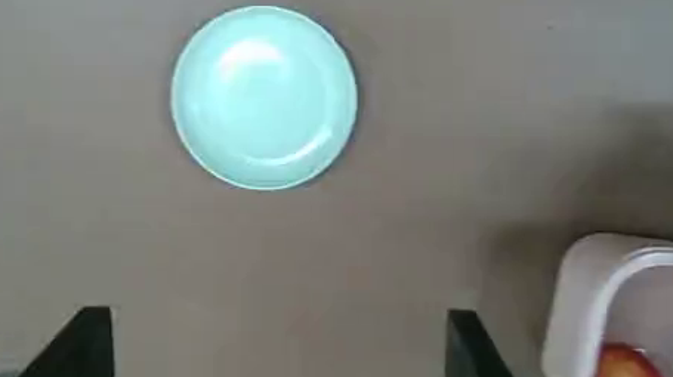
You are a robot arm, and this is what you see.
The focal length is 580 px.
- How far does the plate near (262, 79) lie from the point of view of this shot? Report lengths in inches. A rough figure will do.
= 25
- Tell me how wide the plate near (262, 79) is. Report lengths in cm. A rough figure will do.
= 20
